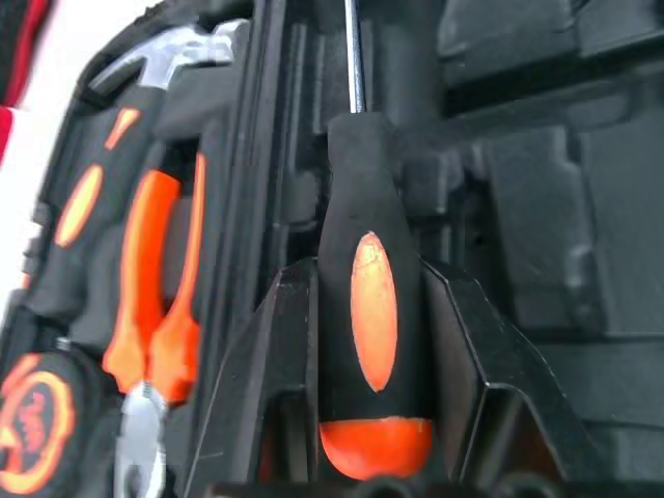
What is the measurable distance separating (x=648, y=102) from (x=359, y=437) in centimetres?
9.9

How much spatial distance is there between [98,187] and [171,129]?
0.131 feet

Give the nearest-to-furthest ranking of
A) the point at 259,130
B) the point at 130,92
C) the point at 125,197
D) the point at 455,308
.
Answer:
the point at 455,308
the point at 259,130
the point at 125,197
the point at 130,92

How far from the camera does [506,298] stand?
0.091m

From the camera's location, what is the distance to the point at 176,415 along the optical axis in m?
0.121

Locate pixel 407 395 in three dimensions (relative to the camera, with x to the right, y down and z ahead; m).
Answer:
(0.014, 0.026, 0.073)

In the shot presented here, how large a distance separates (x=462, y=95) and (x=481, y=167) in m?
0.029

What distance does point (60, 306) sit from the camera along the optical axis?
0.156m

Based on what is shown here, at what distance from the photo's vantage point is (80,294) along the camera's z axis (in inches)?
6.04

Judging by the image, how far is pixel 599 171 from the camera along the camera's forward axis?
9.5cm

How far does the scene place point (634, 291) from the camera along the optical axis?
0.086 meters

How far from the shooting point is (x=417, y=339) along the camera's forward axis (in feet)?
0.252

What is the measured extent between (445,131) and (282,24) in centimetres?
7.3

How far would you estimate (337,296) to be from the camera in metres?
0.080

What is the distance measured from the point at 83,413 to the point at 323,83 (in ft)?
0.481

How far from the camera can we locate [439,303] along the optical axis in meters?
0.075

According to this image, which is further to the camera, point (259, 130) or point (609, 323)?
point (259, 130)

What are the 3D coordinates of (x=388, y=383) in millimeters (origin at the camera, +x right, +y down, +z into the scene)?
(10, 24, 73)

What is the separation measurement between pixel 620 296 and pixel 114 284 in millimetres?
152

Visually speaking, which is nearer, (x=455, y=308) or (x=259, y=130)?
(x=455, y=308)

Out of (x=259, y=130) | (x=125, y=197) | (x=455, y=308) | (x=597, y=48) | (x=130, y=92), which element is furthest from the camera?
(x=130, y=92)

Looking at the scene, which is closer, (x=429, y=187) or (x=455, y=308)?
(x=455, y=308)

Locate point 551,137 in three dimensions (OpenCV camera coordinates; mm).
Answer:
(51, -26, 93)
